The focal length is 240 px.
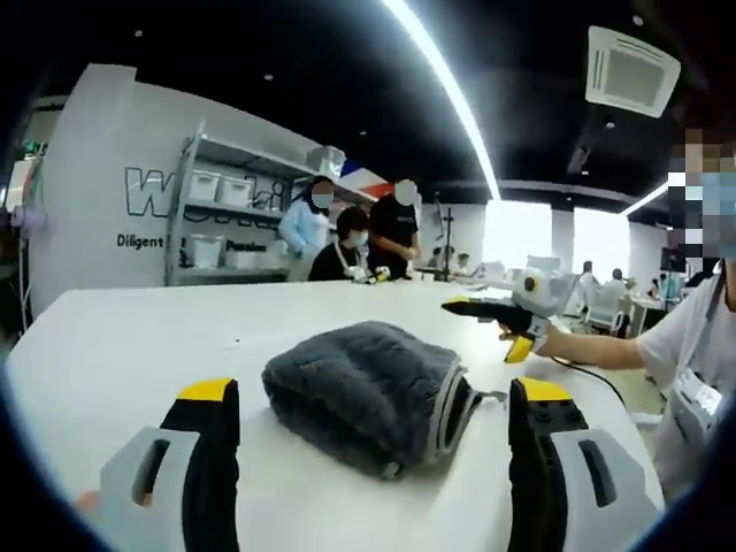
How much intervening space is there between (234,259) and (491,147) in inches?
161.58

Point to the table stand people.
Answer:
(357,236)

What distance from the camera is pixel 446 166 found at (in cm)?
440.2

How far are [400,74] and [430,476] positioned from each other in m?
2.884

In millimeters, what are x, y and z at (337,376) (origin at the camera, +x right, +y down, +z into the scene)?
(-26, 72, 165)

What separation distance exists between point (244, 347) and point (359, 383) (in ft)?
0.874

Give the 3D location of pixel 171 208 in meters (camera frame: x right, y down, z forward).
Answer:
(-1.976, -0.666, 1.724)

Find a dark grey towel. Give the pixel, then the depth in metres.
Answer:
[362,391], 0.155 metres

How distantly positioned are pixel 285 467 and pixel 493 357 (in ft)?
1.264

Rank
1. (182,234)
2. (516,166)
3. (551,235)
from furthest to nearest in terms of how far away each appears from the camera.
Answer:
1. (551,235)
2. (516,166)
3. (182,234)

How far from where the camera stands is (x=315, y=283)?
1246mm

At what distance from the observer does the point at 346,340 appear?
207mm

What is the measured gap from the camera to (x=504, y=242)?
5.370 m

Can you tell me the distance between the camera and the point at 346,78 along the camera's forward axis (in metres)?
1.994

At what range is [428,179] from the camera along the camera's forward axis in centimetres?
527.1

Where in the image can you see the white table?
(127,346)

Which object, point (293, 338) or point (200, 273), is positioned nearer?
point (293, 338)

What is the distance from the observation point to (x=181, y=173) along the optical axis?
1683 millimetres

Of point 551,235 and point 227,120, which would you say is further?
point 551,235

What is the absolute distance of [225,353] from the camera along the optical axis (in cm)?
30.3
